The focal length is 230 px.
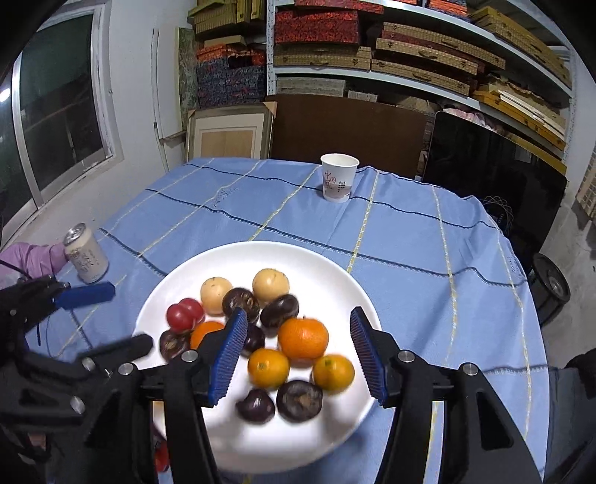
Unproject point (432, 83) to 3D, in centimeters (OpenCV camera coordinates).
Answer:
(67.3, -81.5, 80.7)

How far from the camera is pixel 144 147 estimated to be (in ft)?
3.70

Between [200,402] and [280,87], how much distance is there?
1.45m

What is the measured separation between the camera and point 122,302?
0.823 feet

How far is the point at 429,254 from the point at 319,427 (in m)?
0.30

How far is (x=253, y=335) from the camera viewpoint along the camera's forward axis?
7.83 inches

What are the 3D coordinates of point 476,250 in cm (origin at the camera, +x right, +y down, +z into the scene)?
(32.2, 1.1, 32.2)

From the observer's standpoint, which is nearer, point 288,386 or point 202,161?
point 288,386

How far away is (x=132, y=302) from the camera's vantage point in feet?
0.83

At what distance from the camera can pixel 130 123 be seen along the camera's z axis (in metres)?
0.96

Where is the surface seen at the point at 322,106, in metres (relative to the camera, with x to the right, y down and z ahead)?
(0.132, -0.736, 1.090)

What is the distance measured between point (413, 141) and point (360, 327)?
1.22 meters

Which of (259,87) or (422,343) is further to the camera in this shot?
(259,87)

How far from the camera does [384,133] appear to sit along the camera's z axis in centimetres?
105.1

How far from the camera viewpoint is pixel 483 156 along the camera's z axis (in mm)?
813

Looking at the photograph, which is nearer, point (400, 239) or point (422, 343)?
point (422, 343)

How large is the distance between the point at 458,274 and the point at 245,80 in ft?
4.98

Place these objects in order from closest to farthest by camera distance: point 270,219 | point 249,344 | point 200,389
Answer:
point 200,389, point 249,344, point 270,219

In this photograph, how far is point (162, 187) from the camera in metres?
0.50

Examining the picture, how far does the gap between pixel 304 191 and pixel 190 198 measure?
0.25 meters

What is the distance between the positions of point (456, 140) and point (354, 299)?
1099 mm

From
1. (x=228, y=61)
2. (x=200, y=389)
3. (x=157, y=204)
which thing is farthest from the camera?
(x=228, y=61)

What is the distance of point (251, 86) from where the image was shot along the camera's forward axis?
119.2cm
